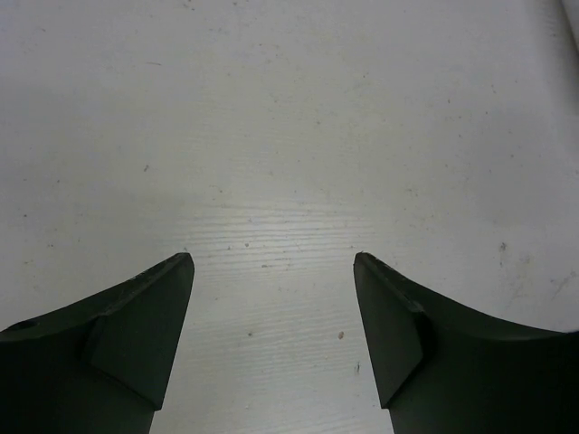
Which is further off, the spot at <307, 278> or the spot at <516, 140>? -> The spot at <516, 140>
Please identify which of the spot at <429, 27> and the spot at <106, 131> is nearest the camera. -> The spot at <106, 131>
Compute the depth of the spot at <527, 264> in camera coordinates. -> Around 0.351 m
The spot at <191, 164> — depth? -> Around 0.261 m
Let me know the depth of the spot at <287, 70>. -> Around 0.310 m
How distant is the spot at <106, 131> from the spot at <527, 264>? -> Around 0.399 m
